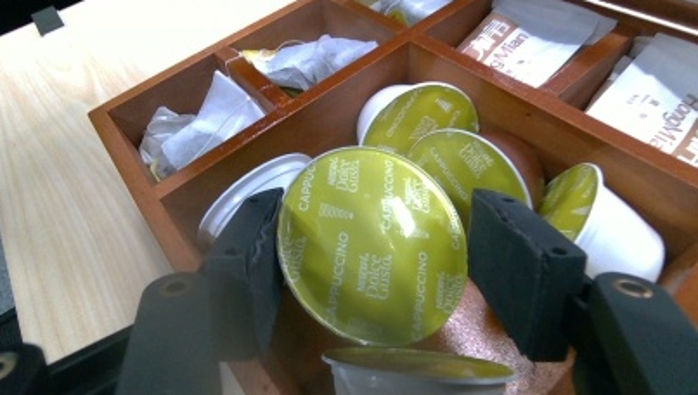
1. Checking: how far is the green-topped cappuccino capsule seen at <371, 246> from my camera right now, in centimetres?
8 centimetres.
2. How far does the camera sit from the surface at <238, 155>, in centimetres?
14 centimetres.
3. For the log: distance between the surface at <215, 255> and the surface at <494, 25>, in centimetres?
17 centimetres.
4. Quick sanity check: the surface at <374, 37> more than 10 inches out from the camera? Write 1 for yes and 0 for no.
0
